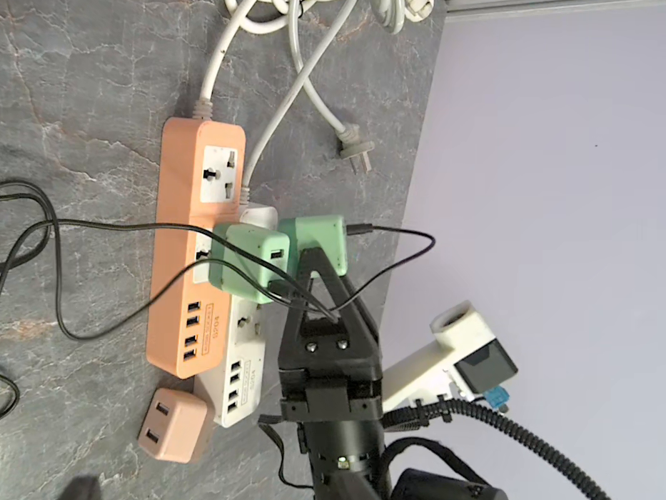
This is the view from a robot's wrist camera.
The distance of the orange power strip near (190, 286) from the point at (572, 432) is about 22.0 inches.
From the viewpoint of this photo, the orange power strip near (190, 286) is 11.8 inches away.
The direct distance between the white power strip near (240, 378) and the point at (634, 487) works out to 20.3 inches.
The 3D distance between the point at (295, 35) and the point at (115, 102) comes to 6.8 inches.
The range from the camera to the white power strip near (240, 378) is 14.4 inches.
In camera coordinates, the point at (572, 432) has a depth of 26.9 inches.
